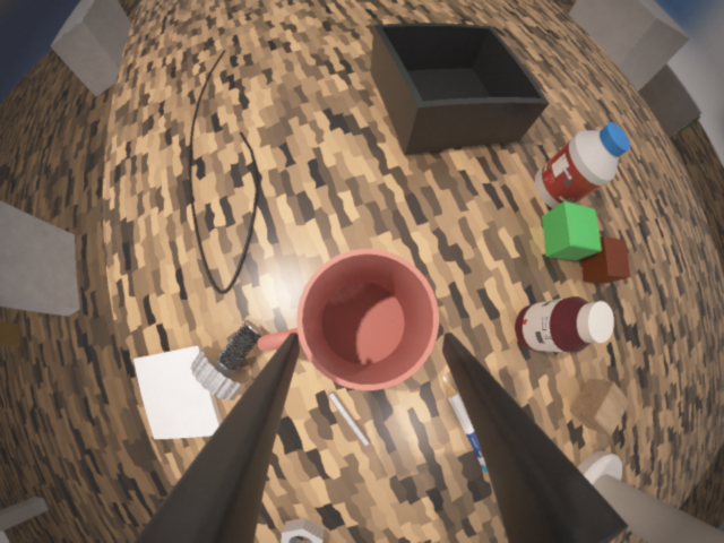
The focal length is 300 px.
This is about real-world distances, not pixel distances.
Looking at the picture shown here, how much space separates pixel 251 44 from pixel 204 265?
13.07 inches

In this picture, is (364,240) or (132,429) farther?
(132,429)

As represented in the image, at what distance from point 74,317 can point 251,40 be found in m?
1.533

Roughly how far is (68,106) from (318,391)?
2.854m

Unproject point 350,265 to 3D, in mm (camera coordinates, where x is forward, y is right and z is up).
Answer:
(185, -7, 4)

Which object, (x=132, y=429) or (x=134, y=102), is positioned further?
(x=132, y=429)

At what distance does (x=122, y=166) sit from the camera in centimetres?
28.4

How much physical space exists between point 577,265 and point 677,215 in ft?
1.025

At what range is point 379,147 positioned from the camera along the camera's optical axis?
11.45 inches

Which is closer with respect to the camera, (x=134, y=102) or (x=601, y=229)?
(x=601, y=229)

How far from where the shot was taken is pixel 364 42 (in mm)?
328

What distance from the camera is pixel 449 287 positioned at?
264mm

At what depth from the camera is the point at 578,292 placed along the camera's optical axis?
0.875ft

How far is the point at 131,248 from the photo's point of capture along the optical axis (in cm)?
26.4

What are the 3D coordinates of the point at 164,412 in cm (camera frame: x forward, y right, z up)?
(22.4, -19.2, -13.7)

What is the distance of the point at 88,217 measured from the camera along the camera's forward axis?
1078mm

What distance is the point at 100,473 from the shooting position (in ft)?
2.708
